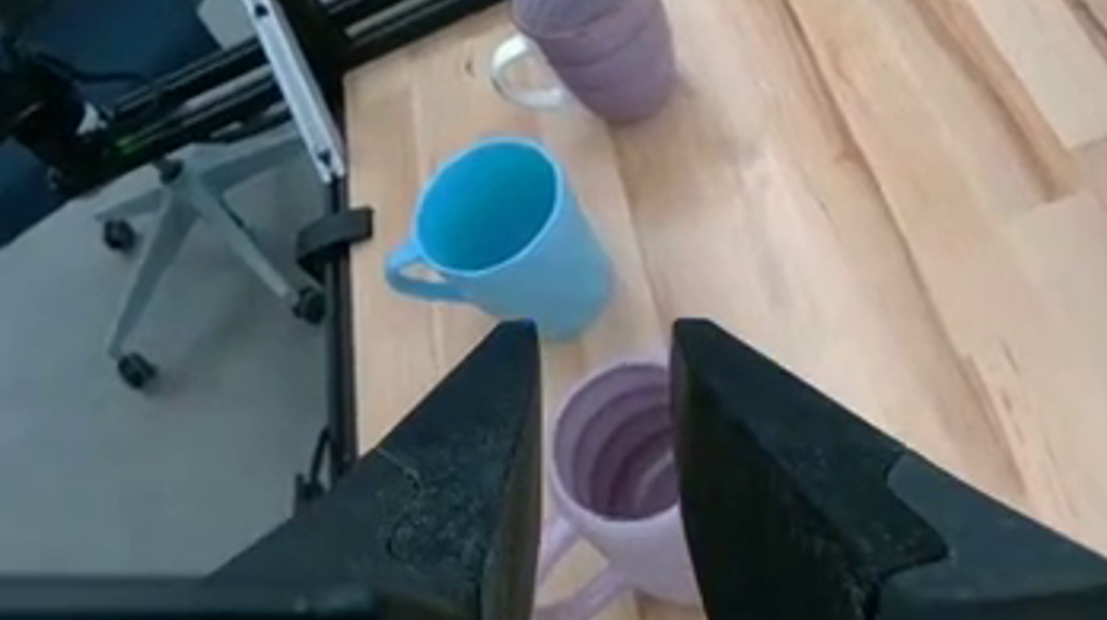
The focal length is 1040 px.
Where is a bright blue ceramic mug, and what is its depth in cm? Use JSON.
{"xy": [494, 195], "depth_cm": 59.1}
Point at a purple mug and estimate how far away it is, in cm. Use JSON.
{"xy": [612, 472], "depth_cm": 48.8}
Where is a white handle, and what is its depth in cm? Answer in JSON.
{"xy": [536, 96], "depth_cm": 67.9}
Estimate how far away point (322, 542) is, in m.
0.062
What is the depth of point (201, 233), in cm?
213.0
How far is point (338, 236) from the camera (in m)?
0.726
